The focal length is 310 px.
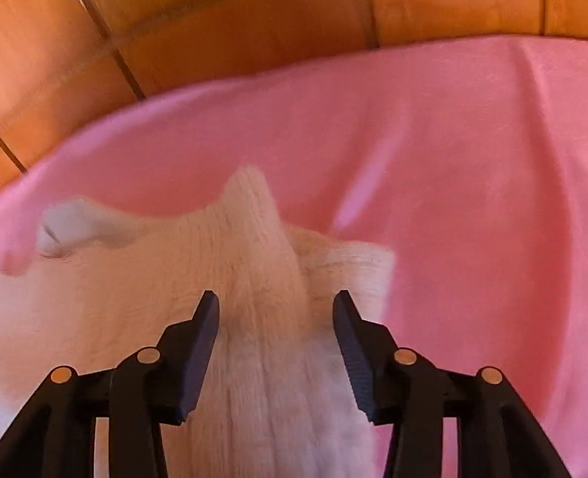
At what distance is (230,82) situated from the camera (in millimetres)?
419

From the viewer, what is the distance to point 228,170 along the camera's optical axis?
11.30 inches

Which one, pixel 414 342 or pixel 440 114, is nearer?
pixel 414 342

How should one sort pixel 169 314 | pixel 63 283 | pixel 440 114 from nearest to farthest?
pixel 169 314 → pixel 63 283 → pixel 440 114

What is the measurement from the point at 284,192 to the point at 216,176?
3.03 inches

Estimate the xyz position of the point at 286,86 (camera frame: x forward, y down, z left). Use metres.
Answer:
(0.362, -0.198, 0.008)

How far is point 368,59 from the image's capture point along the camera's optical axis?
36.9 cm

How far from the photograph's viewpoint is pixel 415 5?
330 mm

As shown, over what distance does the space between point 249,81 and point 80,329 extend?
38.9 cm

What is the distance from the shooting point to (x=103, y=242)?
0.236 meters

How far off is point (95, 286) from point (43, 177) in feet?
1.352

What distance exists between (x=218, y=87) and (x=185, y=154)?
0.166m

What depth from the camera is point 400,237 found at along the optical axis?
0.223 m

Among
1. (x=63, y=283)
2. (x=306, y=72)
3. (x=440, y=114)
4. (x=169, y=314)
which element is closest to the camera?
(x=169, y=314)

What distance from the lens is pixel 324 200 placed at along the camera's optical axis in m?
0.245

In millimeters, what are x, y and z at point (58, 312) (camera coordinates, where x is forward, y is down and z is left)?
(200, 68, 203)

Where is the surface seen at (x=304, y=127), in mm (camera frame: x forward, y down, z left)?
(301, -115, -12)

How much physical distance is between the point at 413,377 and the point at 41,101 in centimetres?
65.1

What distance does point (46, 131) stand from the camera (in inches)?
16.83

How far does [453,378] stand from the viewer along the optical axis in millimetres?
76

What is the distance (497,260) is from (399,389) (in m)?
0.174

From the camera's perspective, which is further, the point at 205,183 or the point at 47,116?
the point at 47,116

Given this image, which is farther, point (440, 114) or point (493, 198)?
point (440, 114)
